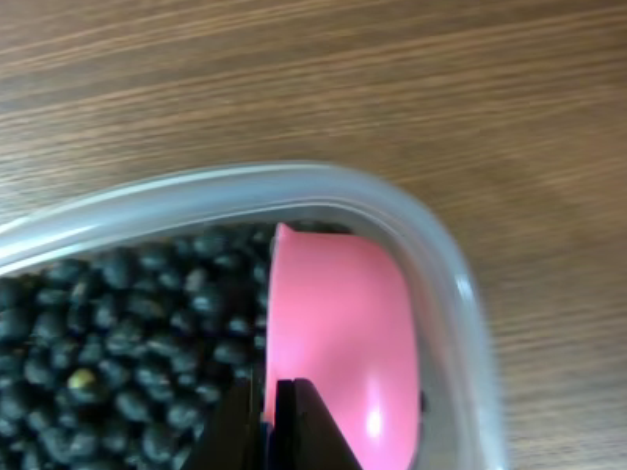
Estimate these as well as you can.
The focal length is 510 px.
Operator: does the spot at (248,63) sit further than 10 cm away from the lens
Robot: Yes.
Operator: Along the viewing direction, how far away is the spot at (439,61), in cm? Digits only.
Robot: 19.8
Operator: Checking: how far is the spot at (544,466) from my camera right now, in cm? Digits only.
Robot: 20.7
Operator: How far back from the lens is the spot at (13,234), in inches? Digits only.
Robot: 7.7
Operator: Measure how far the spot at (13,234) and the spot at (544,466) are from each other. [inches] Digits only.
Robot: 9.0
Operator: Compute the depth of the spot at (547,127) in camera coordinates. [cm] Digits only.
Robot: 20.0
